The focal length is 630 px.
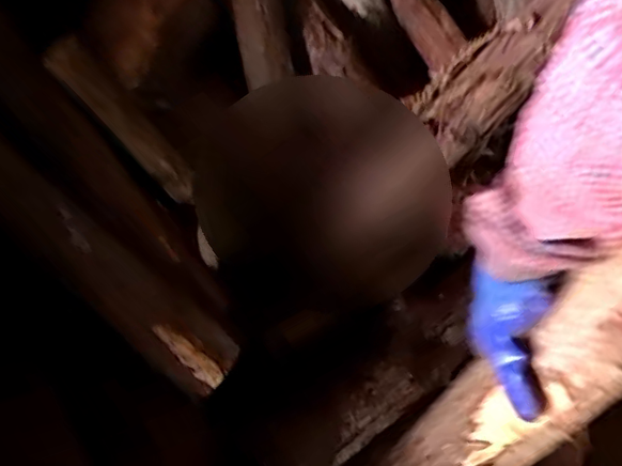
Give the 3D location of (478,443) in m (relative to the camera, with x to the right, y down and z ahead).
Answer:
(0.147, 0.184, 0.553)

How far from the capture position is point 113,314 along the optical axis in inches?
31.51

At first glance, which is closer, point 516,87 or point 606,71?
point 606,71

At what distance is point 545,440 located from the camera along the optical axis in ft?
1.775

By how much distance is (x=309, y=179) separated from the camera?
1103 mm

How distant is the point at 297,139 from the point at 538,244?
640mm

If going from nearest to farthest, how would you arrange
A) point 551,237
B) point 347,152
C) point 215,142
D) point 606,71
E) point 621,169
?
1. point 606,71
2. point 621,169
3. point 551,237
4. point 215,142
5. point 347,152

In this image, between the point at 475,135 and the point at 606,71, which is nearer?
the point at 606,71

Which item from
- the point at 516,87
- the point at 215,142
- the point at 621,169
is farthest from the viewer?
the point at 215,142

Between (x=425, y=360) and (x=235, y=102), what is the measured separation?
50.4 cm

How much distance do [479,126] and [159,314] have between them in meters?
0.503

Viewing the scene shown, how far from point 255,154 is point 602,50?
29.77 inches

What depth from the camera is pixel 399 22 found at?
3.476 feet

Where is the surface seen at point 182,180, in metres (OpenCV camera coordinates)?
(-0.201, -0.082, 0.982)

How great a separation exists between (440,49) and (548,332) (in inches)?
24.98

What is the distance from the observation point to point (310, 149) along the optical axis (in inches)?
42.35

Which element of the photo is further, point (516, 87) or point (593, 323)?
point (516, 87)

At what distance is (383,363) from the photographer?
0.877 metres

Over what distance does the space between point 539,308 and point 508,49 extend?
0.477 meters

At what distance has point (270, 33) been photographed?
0.928 m

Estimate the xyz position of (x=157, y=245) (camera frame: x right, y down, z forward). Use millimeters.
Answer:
(-223, 18, 915)

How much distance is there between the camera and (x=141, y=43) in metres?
0.893

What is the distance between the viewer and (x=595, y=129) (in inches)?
14.62
